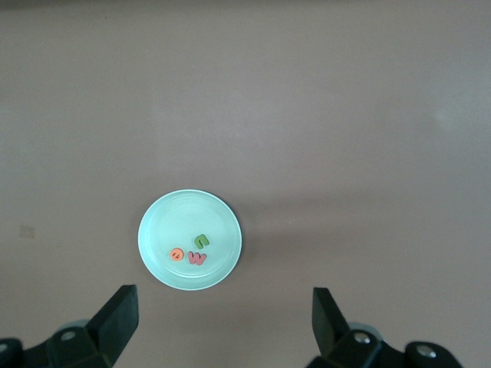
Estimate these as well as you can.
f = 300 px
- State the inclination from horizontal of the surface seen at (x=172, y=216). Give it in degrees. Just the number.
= 2
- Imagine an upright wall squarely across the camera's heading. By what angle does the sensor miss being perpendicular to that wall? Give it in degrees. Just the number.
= 5
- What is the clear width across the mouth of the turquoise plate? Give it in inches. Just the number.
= 7
